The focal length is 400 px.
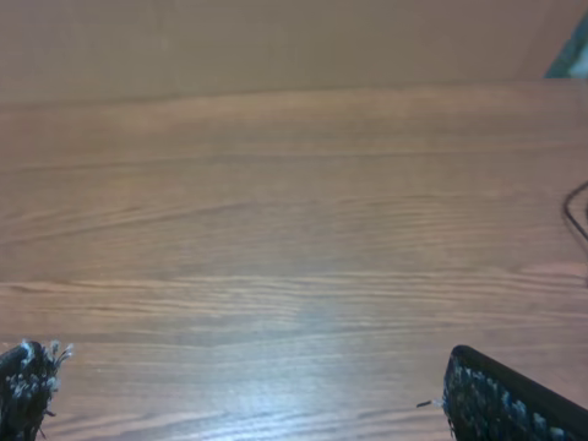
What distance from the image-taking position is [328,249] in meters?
0.54

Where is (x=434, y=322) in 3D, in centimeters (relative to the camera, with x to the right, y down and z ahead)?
(16.5, 12.1, 49.1)

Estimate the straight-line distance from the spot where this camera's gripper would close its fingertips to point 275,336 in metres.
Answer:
0.39

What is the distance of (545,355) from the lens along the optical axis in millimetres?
473

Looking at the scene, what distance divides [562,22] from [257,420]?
75.1 centimetres

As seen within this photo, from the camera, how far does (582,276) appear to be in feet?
1.75

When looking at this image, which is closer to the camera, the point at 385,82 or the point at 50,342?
the point at 50,342

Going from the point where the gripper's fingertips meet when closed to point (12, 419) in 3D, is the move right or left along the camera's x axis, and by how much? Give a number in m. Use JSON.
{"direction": "left", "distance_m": 0.047}

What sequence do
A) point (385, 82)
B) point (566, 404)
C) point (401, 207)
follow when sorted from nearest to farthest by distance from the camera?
point (566, 404) < point (401, 207) < point (385, 82)

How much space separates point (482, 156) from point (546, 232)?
0.486ft

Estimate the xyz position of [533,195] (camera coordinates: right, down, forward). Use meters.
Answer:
(0.341, -0.036, 0.604)

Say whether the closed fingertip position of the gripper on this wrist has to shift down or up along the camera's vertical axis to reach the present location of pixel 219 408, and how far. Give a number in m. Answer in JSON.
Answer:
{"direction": "down", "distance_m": 0.170}

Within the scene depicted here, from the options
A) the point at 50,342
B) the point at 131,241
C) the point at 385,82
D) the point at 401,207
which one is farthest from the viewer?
the point at 385,82

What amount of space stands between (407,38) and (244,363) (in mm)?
568

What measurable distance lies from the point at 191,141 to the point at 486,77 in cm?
54.3

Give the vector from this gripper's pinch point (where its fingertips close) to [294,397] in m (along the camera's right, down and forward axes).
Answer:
(0.010, 0.159, 0.342)

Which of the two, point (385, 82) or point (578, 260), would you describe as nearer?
point (578, 260)

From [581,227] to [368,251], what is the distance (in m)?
0.29

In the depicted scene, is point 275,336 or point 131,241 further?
point 131,241

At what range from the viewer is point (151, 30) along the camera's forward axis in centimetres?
61.7

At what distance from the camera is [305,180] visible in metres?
0.61

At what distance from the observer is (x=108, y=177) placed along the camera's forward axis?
609 mm

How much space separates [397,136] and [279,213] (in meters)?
0.25

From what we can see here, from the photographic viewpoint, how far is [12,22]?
58.3cm

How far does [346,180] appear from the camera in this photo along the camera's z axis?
0.61m

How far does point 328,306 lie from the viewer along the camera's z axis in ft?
1.63

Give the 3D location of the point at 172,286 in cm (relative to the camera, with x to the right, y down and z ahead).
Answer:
(-15.9, 8.5, 50.5)
